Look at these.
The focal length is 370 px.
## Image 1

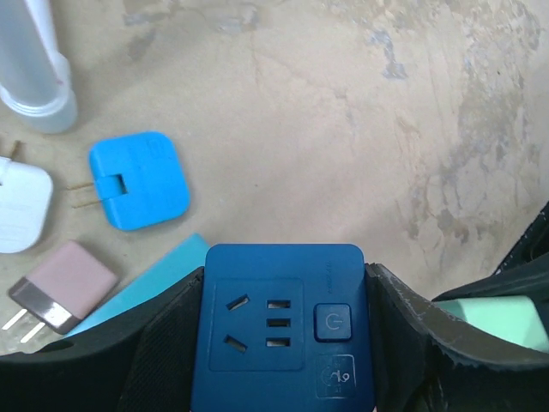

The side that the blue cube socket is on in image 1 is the left.
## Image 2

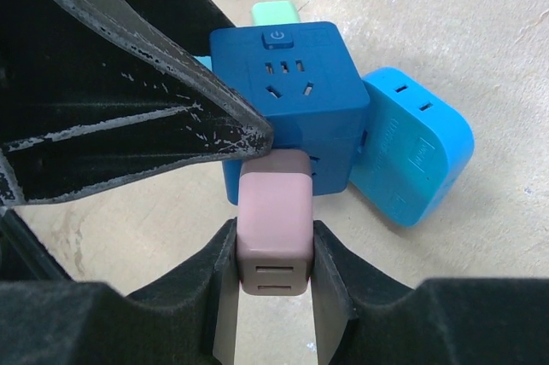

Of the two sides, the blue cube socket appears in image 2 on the right.
